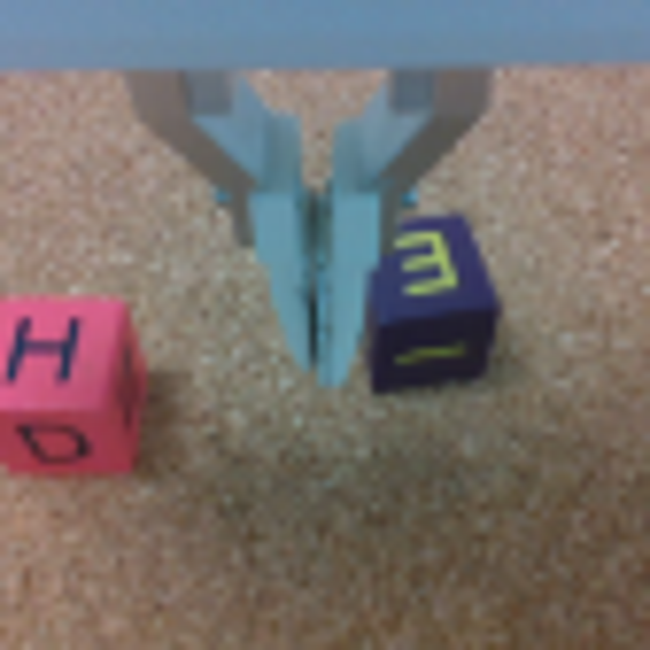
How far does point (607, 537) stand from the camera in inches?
8.53

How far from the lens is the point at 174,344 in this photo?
253mm

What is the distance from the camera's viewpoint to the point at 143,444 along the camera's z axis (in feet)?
0.762

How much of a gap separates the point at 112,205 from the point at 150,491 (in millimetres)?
112

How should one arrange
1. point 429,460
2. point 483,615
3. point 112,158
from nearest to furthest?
1. point 483,615
2. point 429,460
3. point 112,158

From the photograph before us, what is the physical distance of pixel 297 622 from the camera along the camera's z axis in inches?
7.99

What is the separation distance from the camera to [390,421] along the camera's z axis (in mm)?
237

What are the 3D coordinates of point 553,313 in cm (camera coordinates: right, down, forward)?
(7.0, -0.4, 26.1)

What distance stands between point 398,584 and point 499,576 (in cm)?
2.6

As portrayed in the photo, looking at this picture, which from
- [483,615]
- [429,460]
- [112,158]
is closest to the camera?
[483,615]

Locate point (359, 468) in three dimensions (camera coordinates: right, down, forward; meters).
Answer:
(0.008, 0.040, 0.228)

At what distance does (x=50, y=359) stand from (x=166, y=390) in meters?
0.046

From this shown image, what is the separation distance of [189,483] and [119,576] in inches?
1.17

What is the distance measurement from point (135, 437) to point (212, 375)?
0.103 ft

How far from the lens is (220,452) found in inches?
9.10

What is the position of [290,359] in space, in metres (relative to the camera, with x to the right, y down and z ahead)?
(-0.013, 0.010, 0.250)

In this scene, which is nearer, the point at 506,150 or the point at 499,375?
the point at 499,375

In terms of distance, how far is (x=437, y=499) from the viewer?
223 mm

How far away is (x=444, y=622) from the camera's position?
0.203 m

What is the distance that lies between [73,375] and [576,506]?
136mm

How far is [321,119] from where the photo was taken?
31.5 centimetres

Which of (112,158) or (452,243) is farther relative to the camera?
(112,158)

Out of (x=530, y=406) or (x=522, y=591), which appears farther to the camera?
(x=530, y=406)
